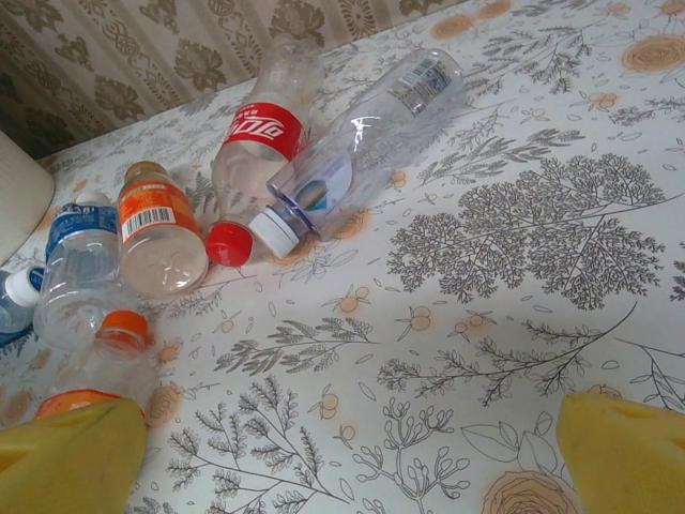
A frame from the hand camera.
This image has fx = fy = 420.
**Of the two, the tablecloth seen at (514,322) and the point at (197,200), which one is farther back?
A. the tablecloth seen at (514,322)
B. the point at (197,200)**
B

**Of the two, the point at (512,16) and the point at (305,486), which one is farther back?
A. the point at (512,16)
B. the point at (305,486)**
A

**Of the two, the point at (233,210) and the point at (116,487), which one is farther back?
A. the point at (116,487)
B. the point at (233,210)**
B

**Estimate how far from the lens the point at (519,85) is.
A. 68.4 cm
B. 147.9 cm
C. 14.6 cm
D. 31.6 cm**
D

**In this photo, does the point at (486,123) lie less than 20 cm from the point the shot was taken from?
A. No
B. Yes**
A

